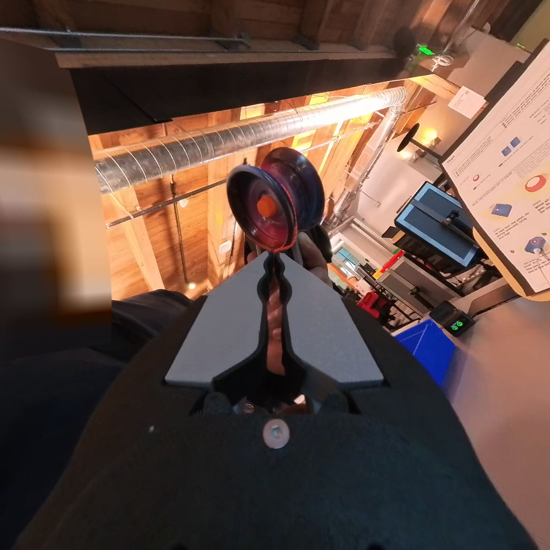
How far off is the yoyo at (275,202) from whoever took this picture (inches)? roughly 5.6 inches
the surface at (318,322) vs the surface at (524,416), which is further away the surface at (524,416)
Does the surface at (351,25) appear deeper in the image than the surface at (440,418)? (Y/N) Y
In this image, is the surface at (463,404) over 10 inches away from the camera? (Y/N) Y
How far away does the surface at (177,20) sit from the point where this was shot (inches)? roughly 71.8 inches
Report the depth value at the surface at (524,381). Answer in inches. roughly 17.2 inches
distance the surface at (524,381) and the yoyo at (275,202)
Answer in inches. roughly 24.0 inches
